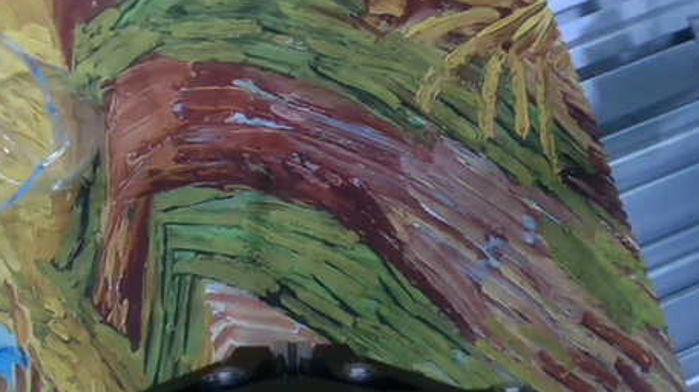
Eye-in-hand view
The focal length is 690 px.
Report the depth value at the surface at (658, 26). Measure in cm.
47.1 cm
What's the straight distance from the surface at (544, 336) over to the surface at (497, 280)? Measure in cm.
4.9 cm
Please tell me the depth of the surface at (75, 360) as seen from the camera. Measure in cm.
43.7 cm
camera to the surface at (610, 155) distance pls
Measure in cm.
47.5 cm
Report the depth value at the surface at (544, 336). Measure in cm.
47.6 cm
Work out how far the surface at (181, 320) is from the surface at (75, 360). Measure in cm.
7.1 cm
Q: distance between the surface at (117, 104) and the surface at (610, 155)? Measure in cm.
32.5 cm
